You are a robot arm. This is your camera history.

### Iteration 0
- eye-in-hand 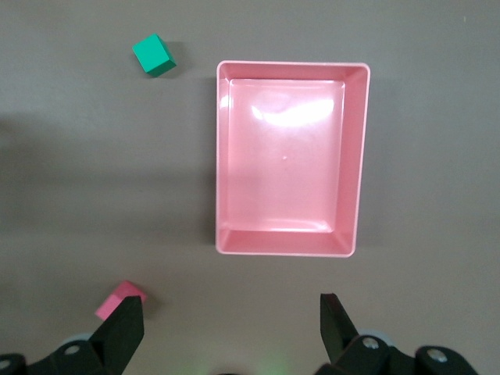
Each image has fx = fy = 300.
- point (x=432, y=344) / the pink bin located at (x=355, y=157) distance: 19 inches.
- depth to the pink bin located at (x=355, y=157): 20 inches.
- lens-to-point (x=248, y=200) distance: 24 inches.
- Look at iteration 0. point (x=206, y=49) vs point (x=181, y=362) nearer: Point (x=206, y=49).
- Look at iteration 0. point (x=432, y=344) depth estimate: 26 inches.

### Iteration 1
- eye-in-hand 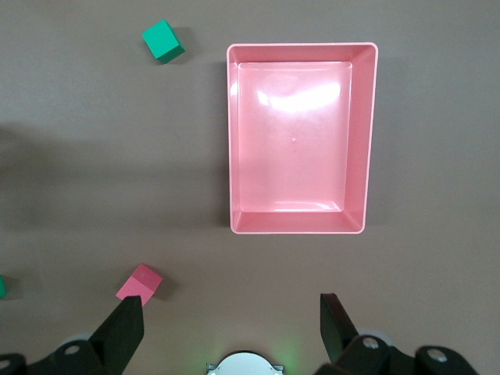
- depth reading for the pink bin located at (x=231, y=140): 21 inches.
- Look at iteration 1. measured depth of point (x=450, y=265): 26 inches.
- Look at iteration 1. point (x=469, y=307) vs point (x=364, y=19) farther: Point (x=469, y=307).
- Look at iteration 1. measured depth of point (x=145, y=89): 23 inches.
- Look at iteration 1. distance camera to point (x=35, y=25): 22 inches.
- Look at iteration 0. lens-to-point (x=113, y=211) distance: 25 inches.
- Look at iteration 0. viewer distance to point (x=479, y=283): 25 inches.
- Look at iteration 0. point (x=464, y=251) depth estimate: 25 inches.
